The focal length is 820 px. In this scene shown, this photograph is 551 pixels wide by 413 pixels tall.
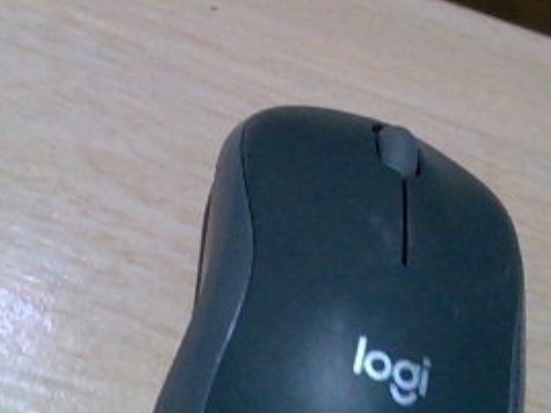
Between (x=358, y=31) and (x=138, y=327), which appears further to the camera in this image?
(x=358, y=31)

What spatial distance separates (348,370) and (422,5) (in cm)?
12.4

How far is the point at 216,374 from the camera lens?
10.9cm

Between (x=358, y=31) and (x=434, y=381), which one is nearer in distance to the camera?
(x=434, y=381)

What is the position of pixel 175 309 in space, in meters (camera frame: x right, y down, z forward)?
(-0.018, 0.018, 0.144)

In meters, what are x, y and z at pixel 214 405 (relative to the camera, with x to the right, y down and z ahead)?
(-0.008, 0.026, 0.107)

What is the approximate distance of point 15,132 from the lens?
0.151 metres

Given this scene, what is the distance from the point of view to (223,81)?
17.3 centimetres

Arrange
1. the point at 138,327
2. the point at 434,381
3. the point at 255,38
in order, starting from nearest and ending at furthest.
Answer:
1. the point at 434,381
2. the point at 138,327
3. the point at 255,38

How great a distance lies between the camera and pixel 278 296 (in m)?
0.115

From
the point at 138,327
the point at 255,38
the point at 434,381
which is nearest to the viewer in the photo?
the point at 434,381

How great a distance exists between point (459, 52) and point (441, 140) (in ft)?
0.098

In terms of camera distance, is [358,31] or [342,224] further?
[358,31]

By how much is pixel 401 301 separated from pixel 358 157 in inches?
1.08

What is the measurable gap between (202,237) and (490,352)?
5.6 cm

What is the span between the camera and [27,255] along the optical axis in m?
0.140

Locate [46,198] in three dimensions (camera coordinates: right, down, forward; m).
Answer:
(-0.041, -0.002, 0.146)

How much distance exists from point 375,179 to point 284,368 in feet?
0.122

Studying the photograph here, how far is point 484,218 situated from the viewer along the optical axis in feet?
0.446

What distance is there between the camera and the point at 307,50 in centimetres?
18.5

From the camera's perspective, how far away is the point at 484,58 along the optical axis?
203 millimetres

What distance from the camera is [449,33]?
0.667 feet
